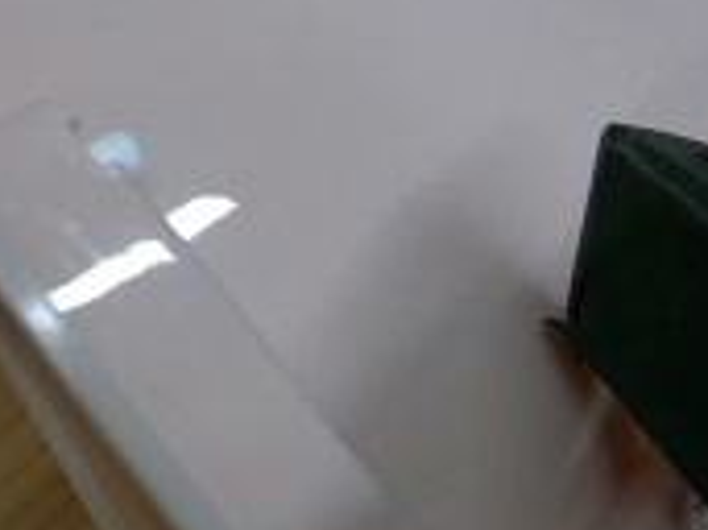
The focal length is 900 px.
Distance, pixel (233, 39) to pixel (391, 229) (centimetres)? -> 3.6 centimetres or so.
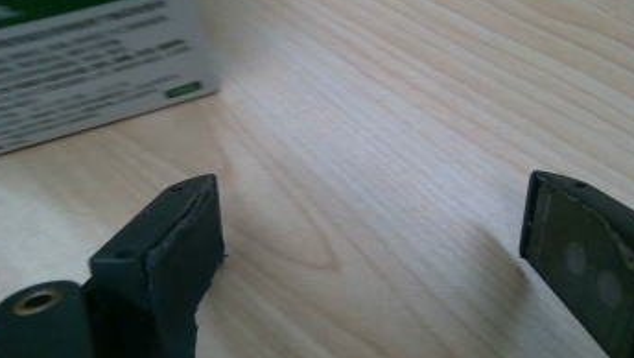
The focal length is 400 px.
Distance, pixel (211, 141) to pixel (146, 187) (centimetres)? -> 2.2 centimetres or so.
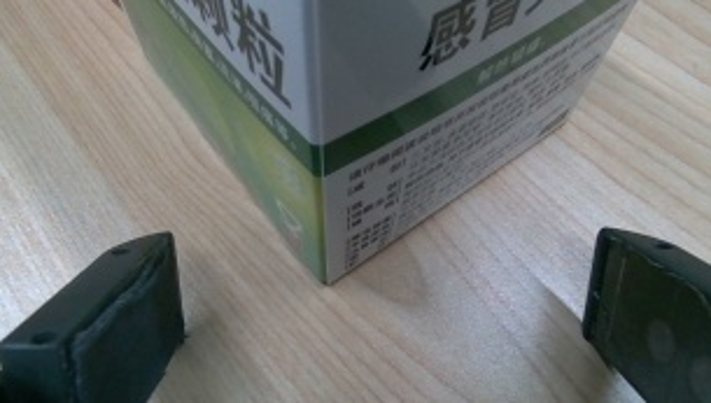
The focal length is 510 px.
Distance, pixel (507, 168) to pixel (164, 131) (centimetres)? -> 8.4 centimetres or so.
